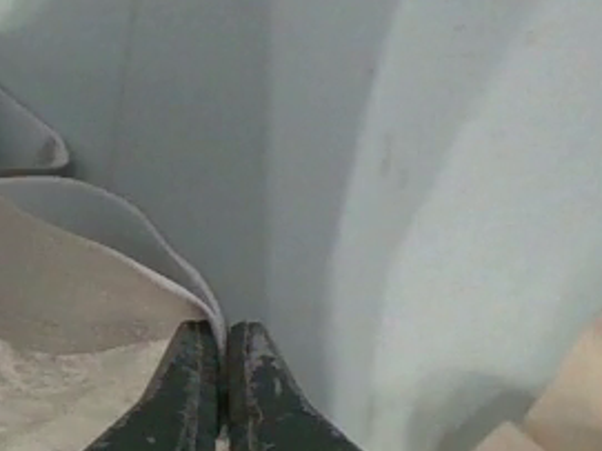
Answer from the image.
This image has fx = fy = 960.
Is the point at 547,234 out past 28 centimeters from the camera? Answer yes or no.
no
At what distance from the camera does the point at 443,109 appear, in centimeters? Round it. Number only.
20
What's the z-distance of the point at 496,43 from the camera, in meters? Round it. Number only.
0.19
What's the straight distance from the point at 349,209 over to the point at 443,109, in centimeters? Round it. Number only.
3
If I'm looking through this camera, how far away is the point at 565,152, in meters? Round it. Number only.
0.19
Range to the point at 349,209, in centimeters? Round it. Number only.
21
